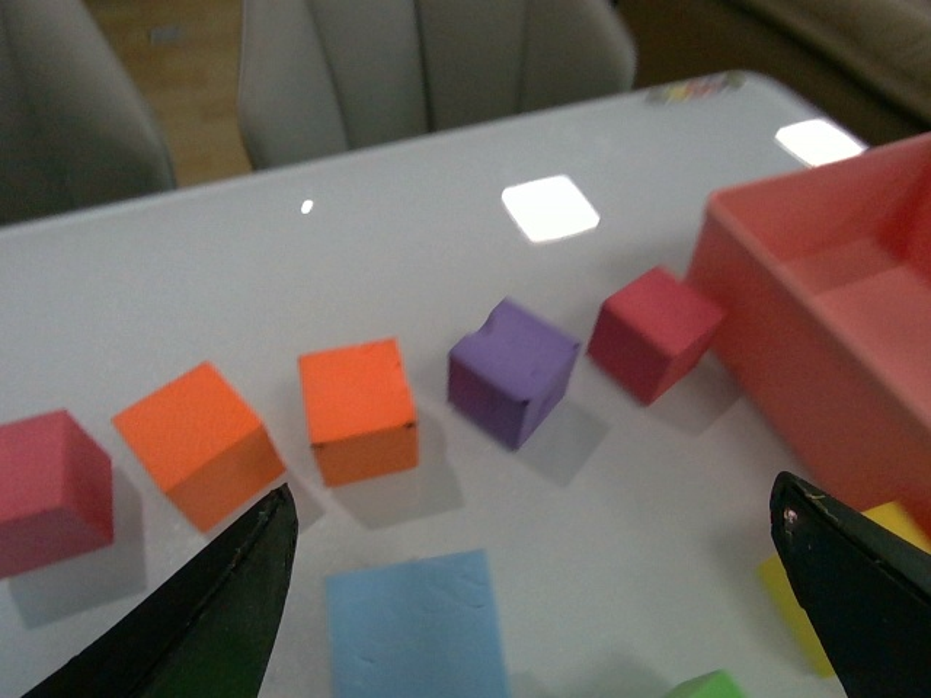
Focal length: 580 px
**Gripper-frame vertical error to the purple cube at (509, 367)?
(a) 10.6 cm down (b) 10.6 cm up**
(a)

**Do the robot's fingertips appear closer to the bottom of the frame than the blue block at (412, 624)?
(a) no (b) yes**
(a)

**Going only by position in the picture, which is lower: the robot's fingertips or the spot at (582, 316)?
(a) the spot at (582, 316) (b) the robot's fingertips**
(b)

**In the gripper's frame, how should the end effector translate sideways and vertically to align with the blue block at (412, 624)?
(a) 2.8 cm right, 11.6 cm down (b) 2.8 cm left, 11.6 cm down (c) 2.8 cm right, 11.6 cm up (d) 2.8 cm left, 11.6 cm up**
(b)

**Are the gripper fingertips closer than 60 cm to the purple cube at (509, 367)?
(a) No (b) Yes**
(b)

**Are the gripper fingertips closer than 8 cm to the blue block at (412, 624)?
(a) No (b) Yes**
(a)

